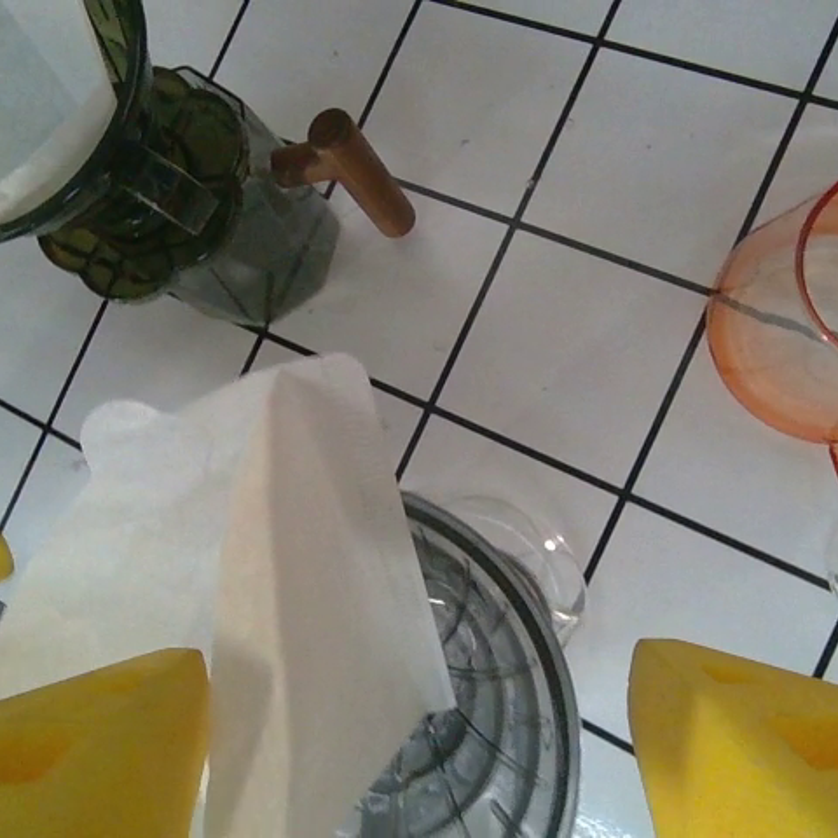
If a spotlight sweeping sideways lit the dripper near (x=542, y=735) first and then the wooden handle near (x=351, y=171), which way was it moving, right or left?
left
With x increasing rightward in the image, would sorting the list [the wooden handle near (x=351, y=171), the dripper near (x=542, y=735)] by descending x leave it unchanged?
no
